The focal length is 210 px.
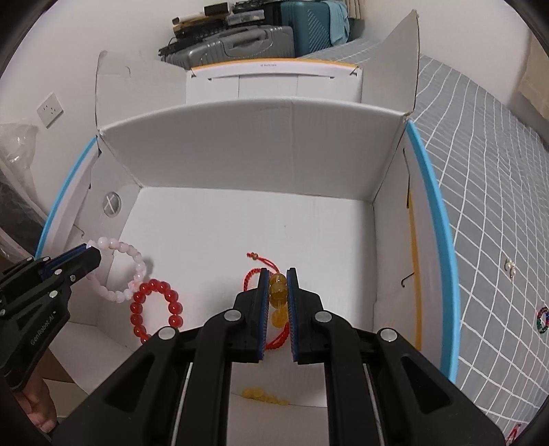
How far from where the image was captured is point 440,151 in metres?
0.303

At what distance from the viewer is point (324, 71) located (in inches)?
11.76

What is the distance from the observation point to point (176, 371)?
55 mm

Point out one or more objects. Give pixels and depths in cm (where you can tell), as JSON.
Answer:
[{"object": "red bead bracelet", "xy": [156, 309]}, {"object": "white box", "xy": [240, 144], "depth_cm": 18.6}, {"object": "pale bead bracelet", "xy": [120, 271]}, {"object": "amber bracelet", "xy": [277, 292]}]

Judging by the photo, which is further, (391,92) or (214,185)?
(214,185)

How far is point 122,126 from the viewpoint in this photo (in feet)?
0.542

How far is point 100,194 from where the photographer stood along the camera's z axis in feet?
0.635

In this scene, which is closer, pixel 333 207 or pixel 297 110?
pixel 297 110

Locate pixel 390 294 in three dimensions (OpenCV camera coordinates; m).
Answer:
(0.088, 0.056, 0.146)

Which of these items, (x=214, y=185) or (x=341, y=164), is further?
(x=214, y=185)

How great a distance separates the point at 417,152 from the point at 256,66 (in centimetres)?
33.7

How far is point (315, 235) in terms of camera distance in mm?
215

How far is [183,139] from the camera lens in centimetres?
18.5

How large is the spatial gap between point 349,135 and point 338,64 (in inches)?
10.07

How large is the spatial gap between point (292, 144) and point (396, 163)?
0.304 ft

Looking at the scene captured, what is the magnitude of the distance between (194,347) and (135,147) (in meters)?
0.235

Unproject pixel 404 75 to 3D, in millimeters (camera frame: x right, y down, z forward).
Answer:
(110, -131, 128)

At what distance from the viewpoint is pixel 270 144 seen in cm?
18.2
